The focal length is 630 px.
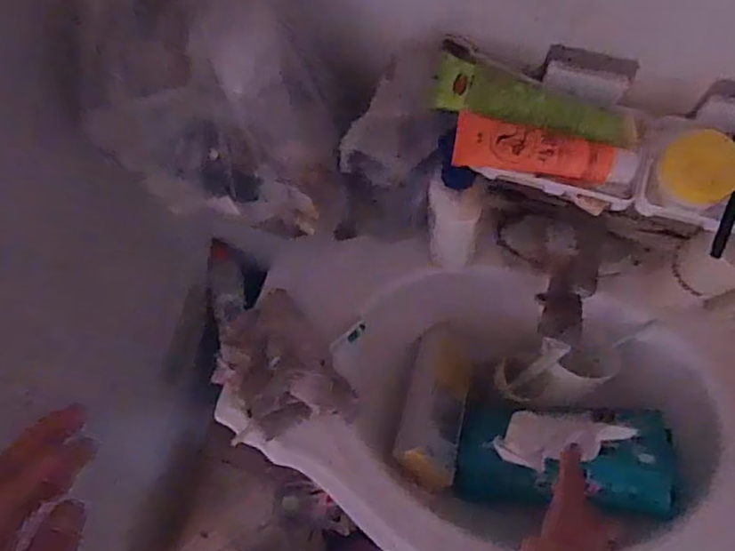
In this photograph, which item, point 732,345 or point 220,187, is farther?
point 732,345

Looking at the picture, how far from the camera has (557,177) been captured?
50.0cm

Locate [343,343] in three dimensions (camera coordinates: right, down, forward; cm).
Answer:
(-2.6, 7.2, 66.5)

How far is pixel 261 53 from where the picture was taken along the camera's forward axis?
471 mm

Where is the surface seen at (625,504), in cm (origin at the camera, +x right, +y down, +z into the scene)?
(25.0, 22.2, 60.6)

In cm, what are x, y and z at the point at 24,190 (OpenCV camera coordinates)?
(-34.1, -8.4, 62.2)

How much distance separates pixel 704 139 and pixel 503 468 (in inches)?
15.10

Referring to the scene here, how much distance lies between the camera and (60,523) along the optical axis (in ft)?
0.93

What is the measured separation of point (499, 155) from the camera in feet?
1.62

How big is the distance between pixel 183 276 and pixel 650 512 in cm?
76.1

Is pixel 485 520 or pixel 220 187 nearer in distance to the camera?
pixel 220 187

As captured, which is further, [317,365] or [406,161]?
[317,365]

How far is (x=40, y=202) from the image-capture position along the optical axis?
65.6 cm

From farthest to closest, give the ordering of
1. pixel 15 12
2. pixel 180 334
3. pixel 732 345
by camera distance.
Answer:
pixel 180 334 > pixel 732 345 > pixel 15 12

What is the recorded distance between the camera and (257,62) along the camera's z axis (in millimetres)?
474

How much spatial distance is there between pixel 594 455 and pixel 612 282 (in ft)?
0.64

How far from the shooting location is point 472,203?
576 millimetres

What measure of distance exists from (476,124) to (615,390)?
371 mm

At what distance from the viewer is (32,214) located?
0.65m

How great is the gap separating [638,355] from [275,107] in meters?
0.47

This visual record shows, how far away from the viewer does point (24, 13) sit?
1.728ft

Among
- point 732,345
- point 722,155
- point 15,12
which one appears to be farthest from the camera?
point 732,345

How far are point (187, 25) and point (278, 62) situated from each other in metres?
0.07
